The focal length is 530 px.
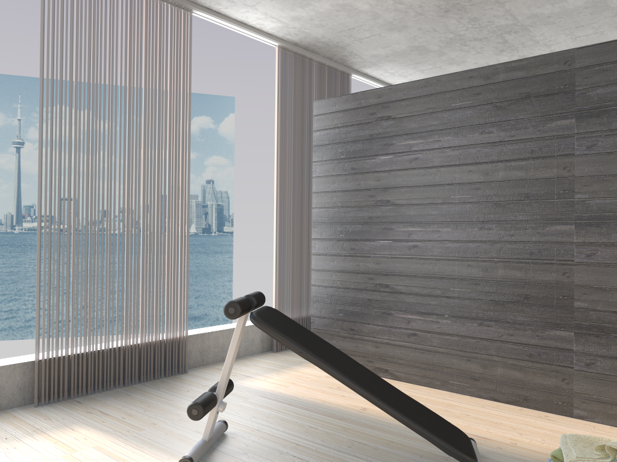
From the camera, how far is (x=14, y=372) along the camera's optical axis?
3145 mm

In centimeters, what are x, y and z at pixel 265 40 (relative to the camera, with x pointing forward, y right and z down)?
(462, -37, -165)

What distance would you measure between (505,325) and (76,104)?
3013mm

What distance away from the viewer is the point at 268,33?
15.0 feet

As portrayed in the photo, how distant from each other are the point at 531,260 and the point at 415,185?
0.94 metres

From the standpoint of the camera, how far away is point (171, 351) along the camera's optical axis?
3.95 m

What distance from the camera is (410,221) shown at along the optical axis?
3.79 m

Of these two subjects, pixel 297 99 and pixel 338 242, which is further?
pixel 297 99

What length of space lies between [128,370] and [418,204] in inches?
91.3

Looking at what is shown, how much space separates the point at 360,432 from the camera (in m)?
2.82

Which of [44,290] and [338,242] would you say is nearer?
[44,290]

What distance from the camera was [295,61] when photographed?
490 cm

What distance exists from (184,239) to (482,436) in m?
2.40

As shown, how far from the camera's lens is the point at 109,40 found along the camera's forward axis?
138 inches

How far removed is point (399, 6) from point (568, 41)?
1.72 meters

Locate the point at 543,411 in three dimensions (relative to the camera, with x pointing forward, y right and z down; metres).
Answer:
(3.18, 1.40, 1.07)

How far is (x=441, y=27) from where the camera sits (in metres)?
4.41

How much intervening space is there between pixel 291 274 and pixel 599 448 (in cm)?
307

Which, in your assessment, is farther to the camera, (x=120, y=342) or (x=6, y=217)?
(x=6, y=217)

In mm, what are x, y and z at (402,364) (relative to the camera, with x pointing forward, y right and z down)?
(3811, 668, 956)

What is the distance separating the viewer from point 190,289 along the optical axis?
108 feet

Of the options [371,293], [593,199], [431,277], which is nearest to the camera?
[593,199]

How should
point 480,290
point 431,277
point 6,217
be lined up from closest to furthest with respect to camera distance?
point 480,290 → point 431,277 → point 6,217
